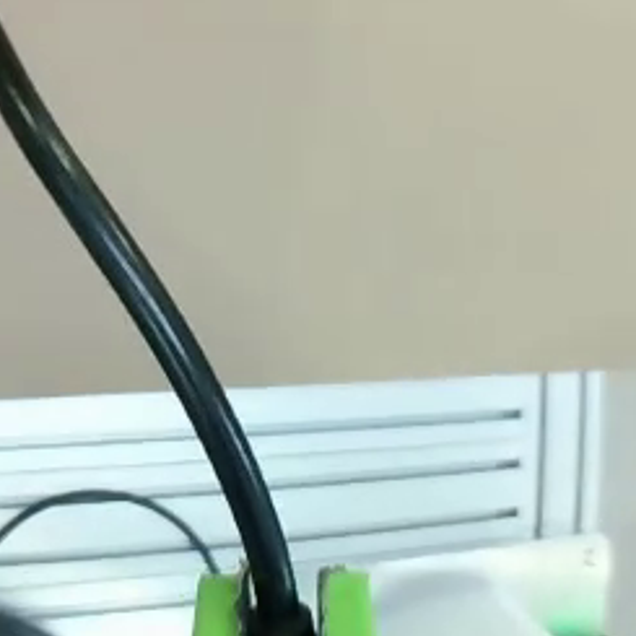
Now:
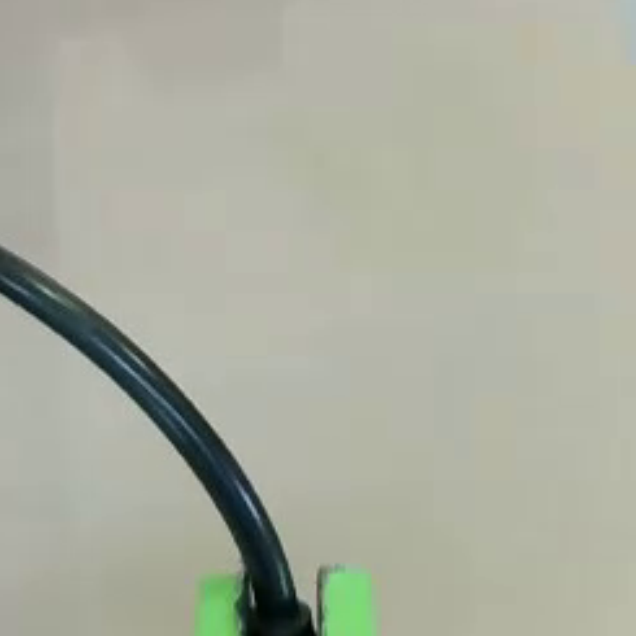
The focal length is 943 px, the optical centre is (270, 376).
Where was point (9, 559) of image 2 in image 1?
[242, 43]
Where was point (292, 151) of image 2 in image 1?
out of view
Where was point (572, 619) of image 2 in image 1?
out of view
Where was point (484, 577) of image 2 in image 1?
out of view
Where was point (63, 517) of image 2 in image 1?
[312, 17]
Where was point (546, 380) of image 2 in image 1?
out of view
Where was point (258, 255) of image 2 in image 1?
out of view
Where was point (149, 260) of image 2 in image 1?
out of view
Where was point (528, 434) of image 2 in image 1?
out of view
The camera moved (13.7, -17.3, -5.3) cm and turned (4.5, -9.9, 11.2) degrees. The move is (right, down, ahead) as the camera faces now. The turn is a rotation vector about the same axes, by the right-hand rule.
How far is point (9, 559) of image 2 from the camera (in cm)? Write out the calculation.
Match in image 1: (242, 43)
Lens distortion: too large to triangulate
Estimated depth ≈ 38.5 cm
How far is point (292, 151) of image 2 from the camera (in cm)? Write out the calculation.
Match in image 1: out of view, so can't triangulate
Estimated depth ≈ 41.0 cm
